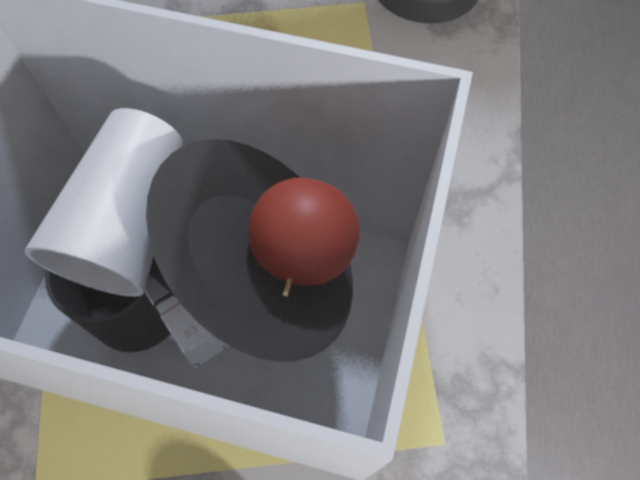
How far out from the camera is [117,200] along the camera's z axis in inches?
12.89

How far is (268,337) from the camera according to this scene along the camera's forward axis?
332 mm

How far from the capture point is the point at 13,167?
0.435m

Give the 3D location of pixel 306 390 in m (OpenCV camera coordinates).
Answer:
(-0.010, 0.116, 0.468)

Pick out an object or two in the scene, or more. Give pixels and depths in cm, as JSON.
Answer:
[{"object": "cup", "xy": [107, 207], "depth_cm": 32.4}]

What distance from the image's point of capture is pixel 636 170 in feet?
5.306

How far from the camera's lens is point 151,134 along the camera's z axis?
35.0 centimetres

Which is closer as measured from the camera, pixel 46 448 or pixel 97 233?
pixel 97 233

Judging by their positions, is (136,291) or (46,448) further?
(46,448)

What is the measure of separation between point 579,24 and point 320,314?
1.791 metres

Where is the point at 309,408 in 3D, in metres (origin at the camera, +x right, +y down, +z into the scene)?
(-0.008, 0.129, 0.463)

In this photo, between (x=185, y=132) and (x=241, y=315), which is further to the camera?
(x=185, y=132)

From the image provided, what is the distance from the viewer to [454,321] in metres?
0.493

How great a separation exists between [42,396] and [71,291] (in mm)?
90

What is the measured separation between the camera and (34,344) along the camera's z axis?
0.485 metres

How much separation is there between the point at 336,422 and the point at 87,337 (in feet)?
0.689

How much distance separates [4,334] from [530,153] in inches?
57.43

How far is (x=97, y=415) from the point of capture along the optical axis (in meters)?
0.465
